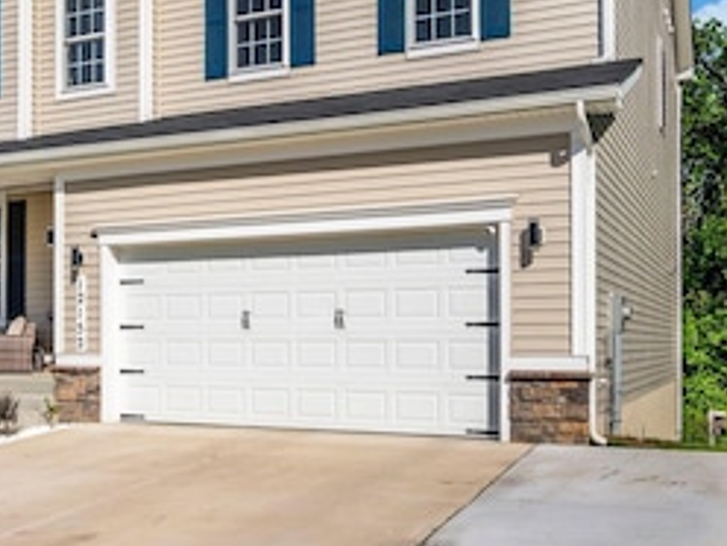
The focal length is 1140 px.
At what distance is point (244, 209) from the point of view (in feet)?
42.7

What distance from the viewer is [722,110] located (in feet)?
91.7

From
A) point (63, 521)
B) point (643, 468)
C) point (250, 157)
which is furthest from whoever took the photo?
point (250, 157)

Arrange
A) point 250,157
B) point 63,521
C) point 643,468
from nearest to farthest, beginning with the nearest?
1. point 63,521
2. point 643,468
3. point 250,157

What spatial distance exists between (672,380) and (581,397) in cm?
876

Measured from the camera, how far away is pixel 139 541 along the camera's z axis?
7571 millimetres

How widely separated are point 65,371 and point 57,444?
6.89 feet

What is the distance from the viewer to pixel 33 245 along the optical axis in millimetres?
16616

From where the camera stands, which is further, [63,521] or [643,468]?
[643,468]

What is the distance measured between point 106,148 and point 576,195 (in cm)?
559

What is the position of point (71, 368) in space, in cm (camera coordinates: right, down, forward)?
(-362, 118, 1381)

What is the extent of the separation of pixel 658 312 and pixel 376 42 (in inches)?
265

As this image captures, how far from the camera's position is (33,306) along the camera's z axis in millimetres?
16557

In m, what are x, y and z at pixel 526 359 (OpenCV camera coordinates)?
(1.56, 0.83, 11.52)

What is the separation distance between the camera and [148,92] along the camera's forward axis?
49.8 ft

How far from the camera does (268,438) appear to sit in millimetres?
11864

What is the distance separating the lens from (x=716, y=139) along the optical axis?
28051mm

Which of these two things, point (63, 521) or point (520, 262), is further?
point (520, 262)

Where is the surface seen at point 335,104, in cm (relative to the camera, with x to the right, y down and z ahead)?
(-34, -197, 1321)

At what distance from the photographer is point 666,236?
19.3 meters

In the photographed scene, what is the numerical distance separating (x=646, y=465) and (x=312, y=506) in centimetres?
320

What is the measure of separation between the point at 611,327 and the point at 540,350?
4.32ft
